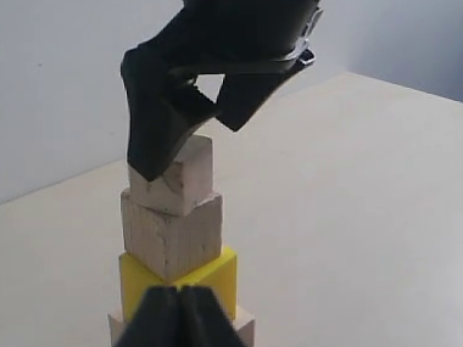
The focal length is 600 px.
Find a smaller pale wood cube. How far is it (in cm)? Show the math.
Position in the image: (184, 186)
Opposite edges: (135, 203), (212, 163)
Apparent size = sqrt((212 - 135)^2 + (203 - 163)^2) = 87 px
Actual size: about 5.7 cm
Depth = focal length * actual size / apparent size = 600 * 5.7 / 87 = 39.3 cm
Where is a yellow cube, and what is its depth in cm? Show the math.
Position in the image: (217, 274)
Opposite edges: (121, 284), (235, 283)
Apparent size = sqrt((235 - 121)^2 + (284 - 283)^2) = 114 px
Actual size: about 8.1 cm
Depth = focal length * actual size / apparent size = 600 * 8.1 / 114 = 42.6 cm
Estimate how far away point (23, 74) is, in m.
0.717
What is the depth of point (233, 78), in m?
0.361
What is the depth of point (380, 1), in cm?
113.4
